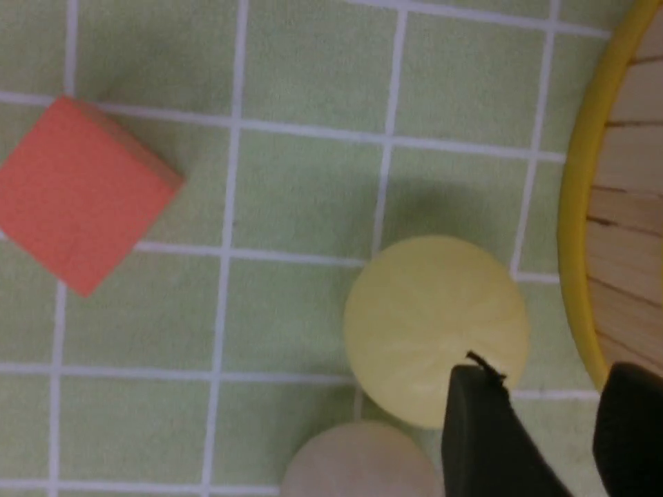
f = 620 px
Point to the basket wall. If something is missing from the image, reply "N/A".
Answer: x=626, y=173
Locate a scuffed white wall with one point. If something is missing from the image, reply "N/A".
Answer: N/A
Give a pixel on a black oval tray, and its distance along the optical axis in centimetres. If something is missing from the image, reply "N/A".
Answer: N/A
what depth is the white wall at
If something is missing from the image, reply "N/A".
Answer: N/A
